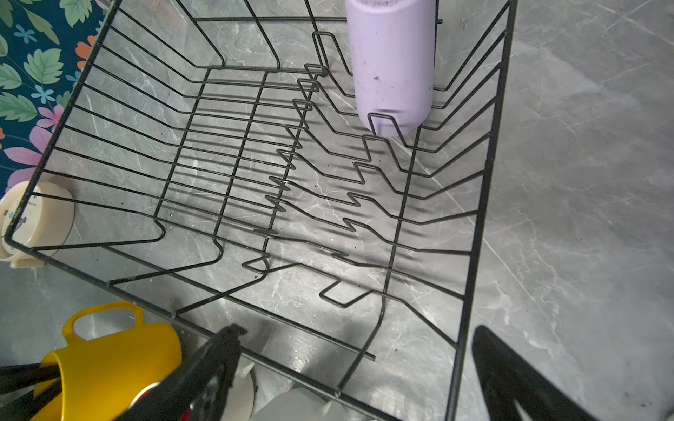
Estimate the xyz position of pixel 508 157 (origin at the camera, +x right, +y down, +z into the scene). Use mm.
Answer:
(170, -46, 260)

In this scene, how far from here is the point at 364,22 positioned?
15.5 cm

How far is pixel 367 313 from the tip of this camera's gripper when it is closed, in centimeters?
17.8

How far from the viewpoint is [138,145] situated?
0.401 metres

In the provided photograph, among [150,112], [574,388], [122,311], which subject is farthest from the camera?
[150,112]

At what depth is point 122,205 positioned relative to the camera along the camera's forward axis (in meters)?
0.381

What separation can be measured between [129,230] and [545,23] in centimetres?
63.2

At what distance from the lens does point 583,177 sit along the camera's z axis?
23.9 cm

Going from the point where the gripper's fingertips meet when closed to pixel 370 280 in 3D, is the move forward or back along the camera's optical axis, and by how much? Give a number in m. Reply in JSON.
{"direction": "forward", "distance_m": 0.172}

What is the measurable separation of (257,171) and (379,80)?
0.213 m

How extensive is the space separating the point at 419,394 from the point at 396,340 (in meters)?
0.049

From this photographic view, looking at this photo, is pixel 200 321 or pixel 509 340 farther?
pixel 200 321

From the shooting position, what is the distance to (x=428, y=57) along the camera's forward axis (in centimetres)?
17.7

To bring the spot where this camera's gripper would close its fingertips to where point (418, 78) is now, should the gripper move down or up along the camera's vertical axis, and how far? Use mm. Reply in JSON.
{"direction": "up", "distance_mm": 143}

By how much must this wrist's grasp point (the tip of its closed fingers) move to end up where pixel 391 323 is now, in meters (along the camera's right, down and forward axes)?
(0.042, 0.071, 0.158)

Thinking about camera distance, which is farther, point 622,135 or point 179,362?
point 179,362

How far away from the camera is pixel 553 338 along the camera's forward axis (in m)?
0.218

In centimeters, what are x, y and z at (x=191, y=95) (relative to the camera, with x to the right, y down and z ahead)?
(-27.0, -16.8, 39.4)

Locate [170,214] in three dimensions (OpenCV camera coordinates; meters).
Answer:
(-0.274, 0.016, 0.353)

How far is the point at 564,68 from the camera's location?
0.265 m

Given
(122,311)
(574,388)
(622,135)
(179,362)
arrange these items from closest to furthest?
1. (574,388)
2. (622,135)
3. (179,362)
4. (122,311)

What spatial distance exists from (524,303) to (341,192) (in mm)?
217

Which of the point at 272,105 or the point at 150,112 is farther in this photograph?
the point at 150,112

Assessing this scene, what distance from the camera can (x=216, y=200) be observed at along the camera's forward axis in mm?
336

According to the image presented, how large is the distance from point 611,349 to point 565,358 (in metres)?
0.037

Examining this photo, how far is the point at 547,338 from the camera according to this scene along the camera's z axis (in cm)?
21.9

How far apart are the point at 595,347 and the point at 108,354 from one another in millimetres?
462
